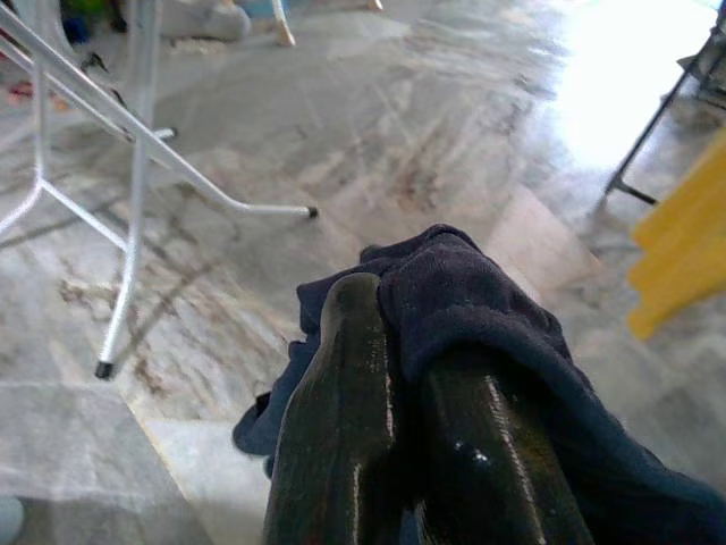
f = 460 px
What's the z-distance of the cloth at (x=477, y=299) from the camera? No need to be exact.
~68 mm
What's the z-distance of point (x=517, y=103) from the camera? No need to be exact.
~1547 mm
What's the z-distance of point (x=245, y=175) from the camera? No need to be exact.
~1229 mm
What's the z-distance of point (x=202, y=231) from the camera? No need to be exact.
~1095 mm
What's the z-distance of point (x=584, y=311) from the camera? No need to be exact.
~1021 mm
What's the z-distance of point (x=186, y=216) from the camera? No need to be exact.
~1124 mm
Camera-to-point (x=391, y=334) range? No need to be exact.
~67 mm
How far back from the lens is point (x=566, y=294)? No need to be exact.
~1049 mm
